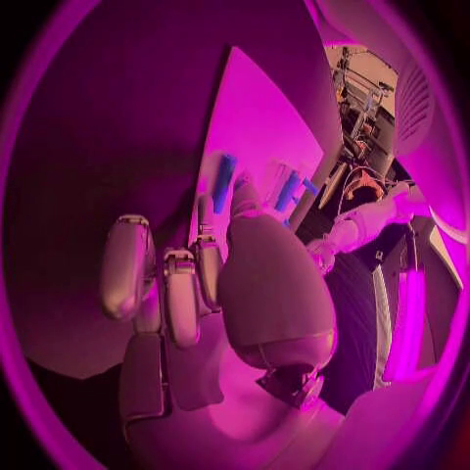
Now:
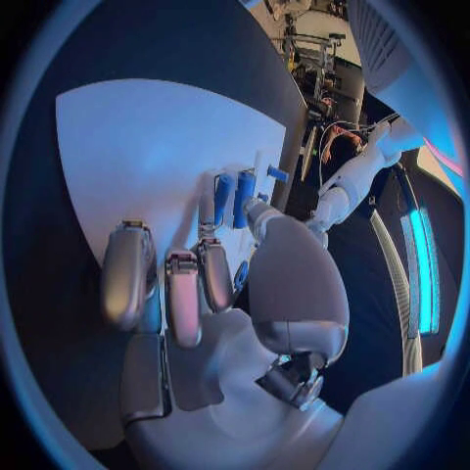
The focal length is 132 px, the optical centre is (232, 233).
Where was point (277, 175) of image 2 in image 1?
[309, 187]
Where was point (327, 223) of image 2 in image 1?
[336, 248]
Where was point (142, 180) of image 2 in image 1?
[250, 137]
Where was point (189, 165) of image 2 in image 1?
[270, 146]
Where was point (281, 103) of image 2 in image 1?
[326, 132]
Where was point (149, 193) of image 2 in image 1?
[249, 148]
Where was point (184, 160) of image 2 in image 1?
[270, 141]
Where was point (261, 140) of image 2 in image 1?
[307, 154]
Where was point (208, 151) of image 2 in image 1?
[281, 144]
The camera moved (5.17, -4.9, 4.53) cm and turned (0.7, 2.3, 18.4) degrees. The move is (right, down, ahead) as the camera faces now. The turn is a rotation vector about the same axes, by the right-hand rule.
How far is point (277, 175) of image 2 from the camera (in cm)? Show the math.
In image 1: (309, 187)
Lens distortion: too large to triangulate
Estimated depth ≈ 24.8 cm
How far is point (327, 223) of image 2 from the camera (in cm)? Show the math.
In image 1: (336, 248)
Lens distortion: too large to triangulate
Estimated depth ≈ 32.6 cm
